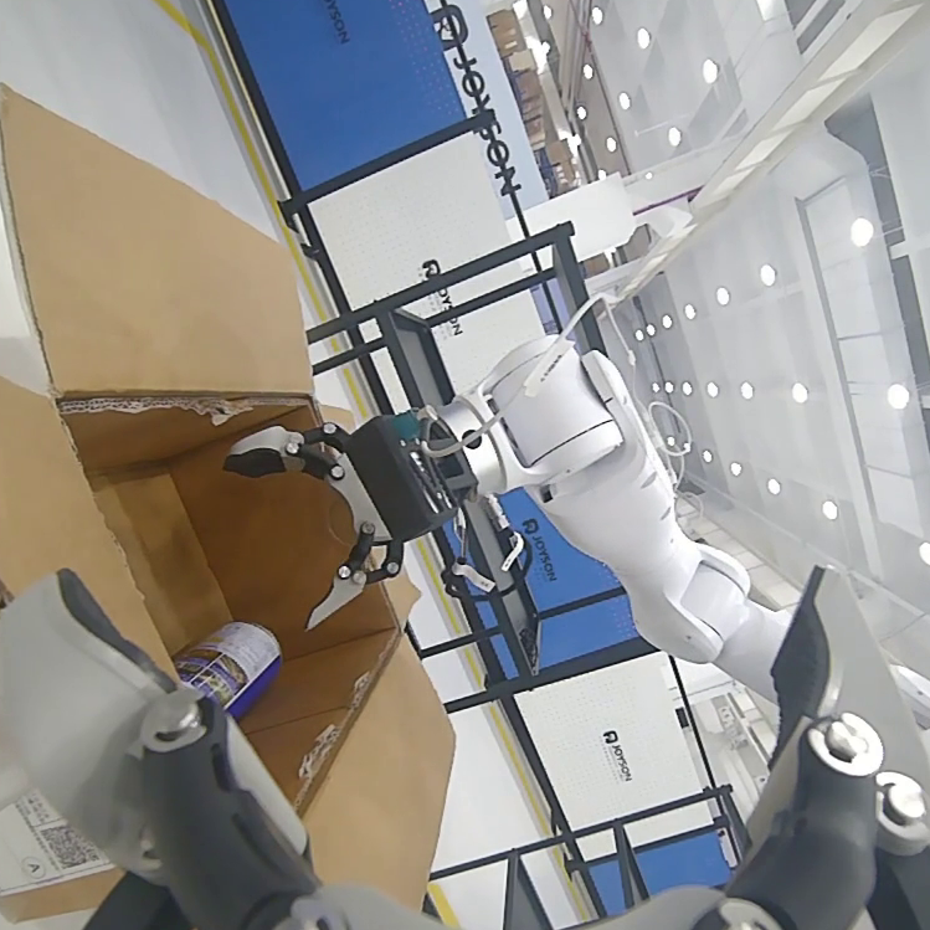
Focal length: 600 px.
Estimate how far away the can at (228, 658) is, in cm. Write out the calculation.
True span ≈ 5.9 cm
Edges: (206, 639), (265, 689)
Span in pixels = sqrt((265 - 206)^2 + (689 - 639)^2) = 77 px
Distance from the camera = focal length * true span / span in pixels = 600 * 5.9 / 77 = 46.0 cm
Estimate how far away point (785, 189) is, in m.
5.066
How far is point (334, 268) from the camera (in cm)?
302.3
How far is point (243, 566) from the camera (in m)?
0.555
